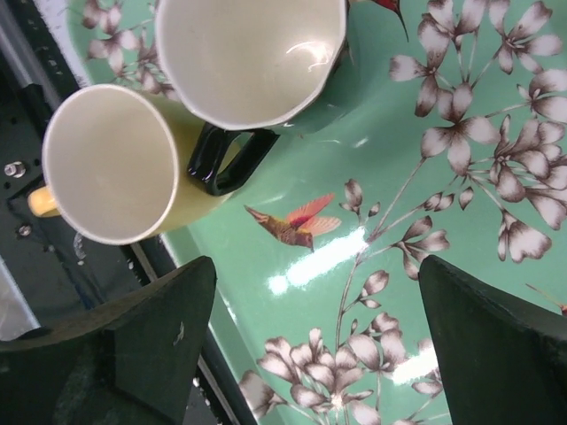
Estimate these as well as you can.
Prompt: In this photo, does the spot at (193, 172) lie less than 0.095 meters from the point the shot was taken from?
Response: No

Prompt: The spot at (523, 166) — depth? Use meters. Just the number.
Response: 0.230

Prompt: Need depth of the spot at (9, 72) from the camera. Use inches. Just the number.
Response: 13.6

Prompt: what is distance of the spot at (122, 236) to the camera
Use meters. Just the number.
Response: 0.205

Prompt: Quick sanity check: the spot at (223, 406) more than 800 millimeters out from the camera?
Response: No

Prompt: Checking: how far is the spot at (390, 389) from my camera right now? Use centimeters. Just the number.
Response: 27.6

